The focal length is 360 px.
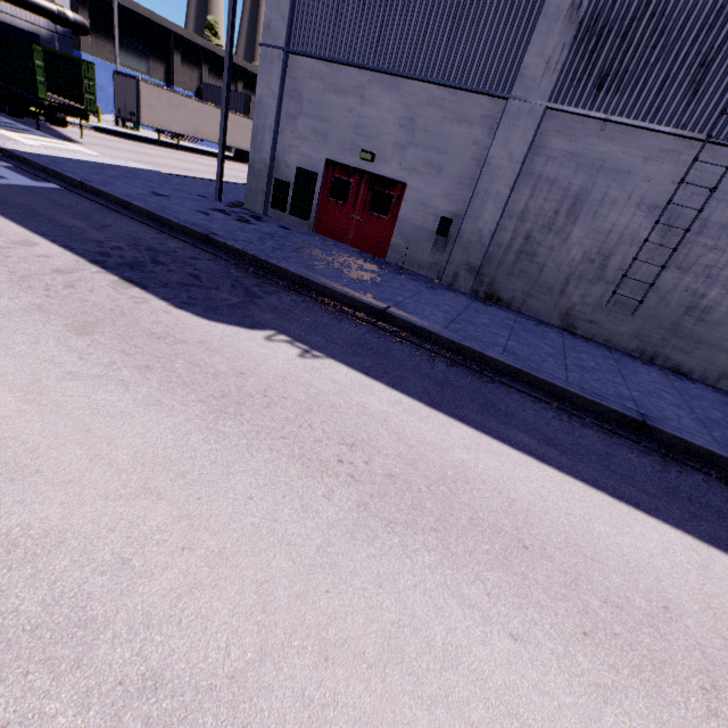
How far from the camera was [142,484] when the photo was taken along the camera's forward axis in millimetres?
2977

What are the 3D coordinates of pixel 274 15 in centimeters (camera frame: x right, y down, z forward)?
(-270, -1054, 1100)

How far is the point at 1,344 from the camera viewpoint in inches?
157

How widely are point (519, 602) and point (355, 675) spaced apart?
149 cm

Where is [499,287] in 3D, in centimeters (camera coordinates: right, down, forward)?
(406, -229, 1086)

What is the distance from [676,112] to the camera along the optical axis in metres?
8.11

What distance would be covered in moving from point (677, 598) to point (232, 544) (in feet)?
13.4

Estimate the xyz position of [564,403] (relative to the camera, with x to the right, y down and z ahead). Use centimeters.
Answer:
(354, 69, 643)

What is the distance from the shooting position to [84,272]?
6.04 meters

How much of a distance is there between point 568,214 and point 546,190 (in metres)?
0.85

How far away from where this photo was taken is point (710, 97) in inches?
308

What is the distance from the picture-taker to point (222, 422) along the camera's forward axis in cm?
384

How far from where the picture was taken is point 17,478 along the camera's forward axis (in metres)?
2.74

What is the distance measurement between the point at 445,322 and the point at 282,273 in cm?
388

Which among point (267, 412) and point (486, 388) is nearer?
point (267, 412)

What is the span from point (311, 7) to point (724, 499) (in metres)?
15.1

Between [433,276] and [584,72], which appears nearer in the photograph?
[584,72]

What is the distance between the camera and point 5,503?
101 inches

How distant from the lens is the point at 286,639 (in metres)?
2.30

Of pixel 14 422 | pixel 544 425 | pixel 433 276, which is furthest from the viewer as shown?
pixel 433 276

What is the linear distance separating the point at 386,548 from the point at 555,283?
961 centimetres

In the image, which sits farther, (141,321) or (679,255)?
(679,255)

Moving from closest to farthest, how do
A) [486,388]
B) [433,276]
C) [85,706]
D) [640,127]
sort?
[85,706] → [486,388] → [640,127] → [433,276]
